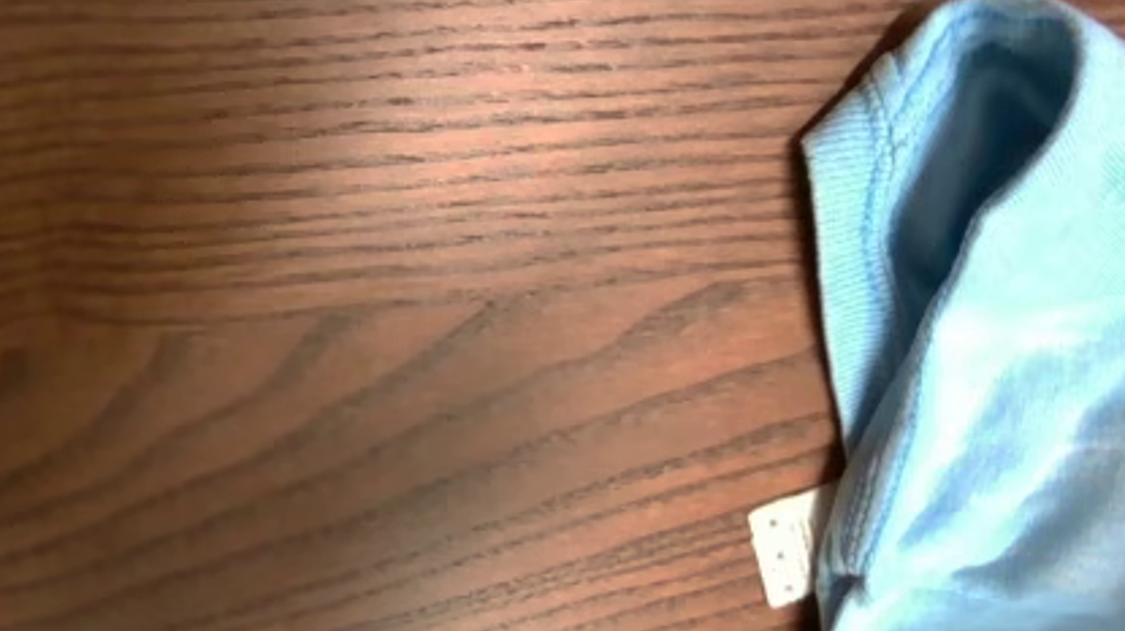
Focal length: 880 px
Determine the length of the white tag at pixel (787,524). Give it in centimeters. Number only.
2.6

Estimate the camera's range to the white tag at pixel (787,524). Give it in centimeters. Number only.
20.6

